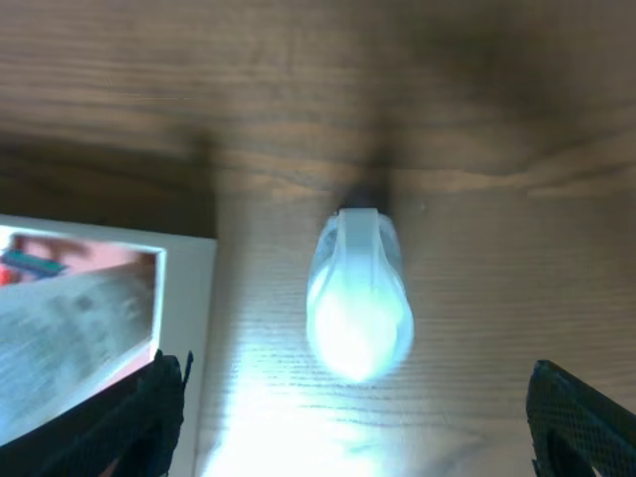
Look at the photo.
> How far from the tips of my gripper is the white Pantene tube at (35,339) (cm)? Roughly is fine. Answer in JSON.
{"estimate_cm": 14}
